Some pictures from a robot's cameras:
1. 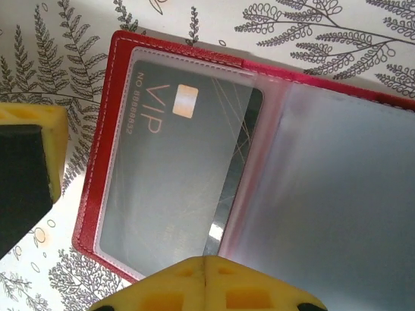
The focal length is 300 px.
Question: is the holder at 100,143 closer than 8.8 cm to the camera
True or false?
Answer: False.

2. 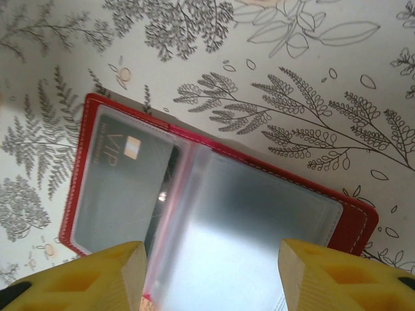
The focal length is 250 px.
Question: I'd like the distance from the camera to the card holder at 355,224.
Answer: Approximately 10.4 cm.

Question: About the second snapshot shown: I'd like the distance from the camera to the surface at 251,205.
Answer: Approximately 12.1 cm.

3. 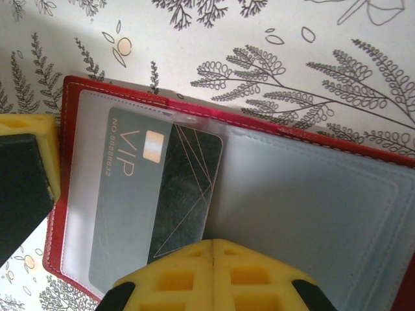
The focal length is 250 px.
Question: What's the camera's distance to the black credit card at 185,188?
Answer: Approximately 9.8 cm.

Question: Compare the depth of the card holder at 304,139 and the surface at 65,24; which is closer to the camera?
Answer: The card holder at 304,139.

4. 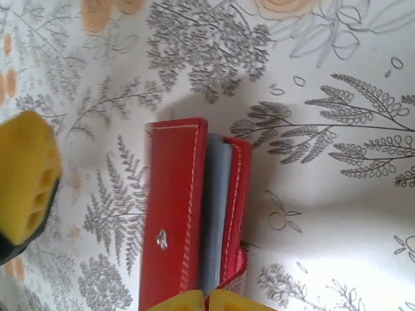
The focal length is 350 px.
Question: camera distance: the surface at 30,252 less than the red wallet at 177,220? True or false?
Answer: False.

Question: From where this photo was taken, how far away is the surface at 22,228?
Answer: Approximately 16.6 cm.

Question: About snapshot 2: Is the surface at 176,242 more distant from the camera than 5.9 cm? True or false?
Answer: True.

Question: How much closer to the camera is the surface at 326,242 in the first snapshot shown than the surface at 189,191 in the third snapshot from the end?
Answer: 3.2 cm.

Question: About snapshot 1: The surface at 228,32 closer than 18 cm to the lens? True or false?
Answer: True.

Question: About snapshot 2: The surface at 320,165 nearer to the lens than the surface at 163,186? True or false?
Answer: True.

